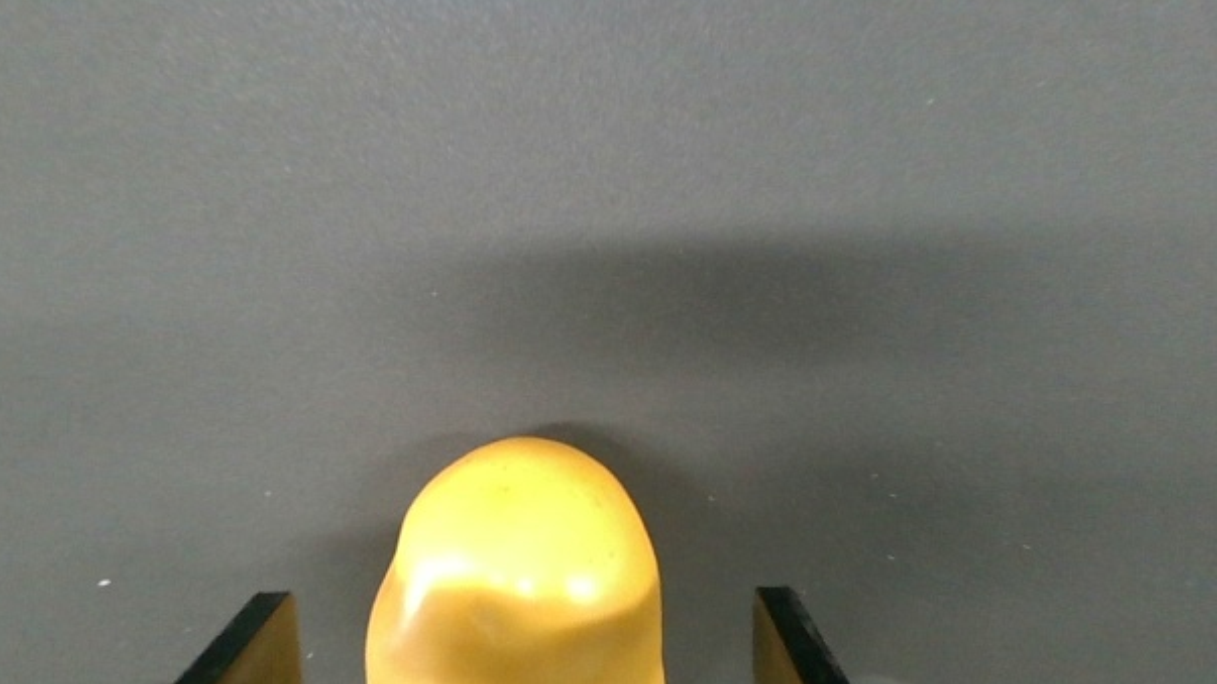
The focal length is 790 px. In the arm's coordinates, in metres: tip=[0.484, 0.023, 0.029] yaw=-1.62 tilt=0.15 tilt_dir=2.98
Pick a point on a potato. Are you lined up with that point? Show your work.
Potato: pixel (515, 630)
Spot straight below the gripper: (528, 641)
Error right in the image ≈ -0.001 m
Error up in the image ≈ 0.013 m
Image right, in the arm's axes = (cos(yaw), sin(yaw)) = (cos(-1.62), sin(-1.62)) = (-0.049, -0.999)
Image up, in the arm's axes = (-sin(yaw), cos(yaw)) = (0.999, -0.049)
Move = error right × image right + error up × image up = -0.001 × (-0.049, -0.999) + 0.013 × (0.999, -0.049) = (0.013, 0.000) m
Target = tip + move = (0.484, 0.023) + (0.013, 0.000) = (0.497, 0.023) m
Distance to move = √(0.013² + 0.000²) = 0.013 m
Lined up (within 0.02 m)? 0.013 < 0.02, so yes
